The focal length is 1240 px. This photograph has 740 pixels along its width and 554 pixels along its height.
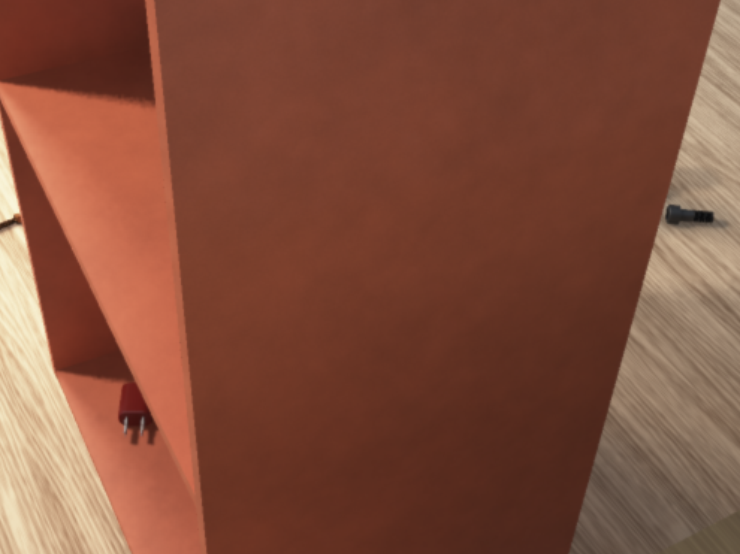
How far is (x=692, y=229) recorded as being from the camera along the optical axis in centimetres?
118.3

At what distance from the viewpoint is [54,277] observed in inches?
37.23

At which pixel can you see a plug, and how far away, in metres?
(133, 408), 0.963 metres

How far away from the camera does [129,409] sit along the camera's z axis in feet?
3.154

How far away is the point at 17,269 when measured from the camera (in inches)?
43.62

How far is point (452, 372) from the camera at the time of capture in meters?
0.596

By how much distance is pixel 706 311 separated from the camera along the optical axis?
110.5cm

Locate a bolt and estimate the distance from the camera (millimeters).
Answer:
(686, 215), 1177 millimeters

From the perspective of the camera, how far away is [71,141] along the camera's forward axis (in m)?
0.771

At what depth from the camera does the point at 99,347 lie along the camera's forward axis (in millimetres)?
1018

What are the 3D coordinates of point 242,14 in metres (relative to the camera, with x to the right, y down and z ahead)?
(-0.041, -0.086, 0.403)

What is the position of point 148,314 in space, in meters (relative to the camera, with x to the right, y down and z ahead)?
(-0.119, 0.020, 0.667)
